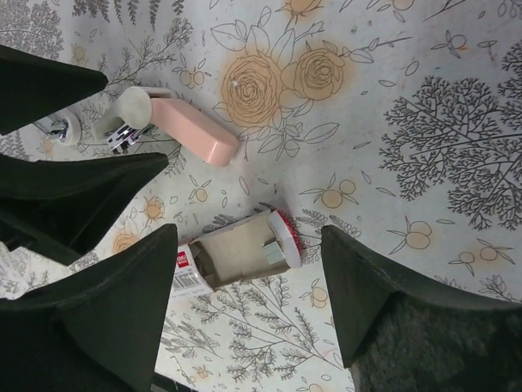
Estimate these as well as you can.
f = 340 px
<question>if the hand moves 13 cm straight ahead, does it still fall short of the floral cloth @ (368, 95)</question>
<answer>no</answer>
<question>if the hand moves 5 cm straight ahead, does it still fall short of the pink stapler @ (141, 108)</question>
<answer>yes</answer>
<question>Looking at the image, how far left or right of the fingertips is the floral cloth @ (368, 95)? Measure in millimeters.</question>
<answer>right 59 mm</answer>
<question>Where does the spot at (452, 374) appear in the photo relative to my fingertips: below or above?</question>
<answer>below</answer>
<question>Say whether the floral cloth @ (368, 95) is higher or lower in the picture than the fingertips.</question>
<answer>higher</answer>
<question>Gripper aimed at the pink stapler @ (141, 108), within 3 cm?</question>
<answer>no</answer>
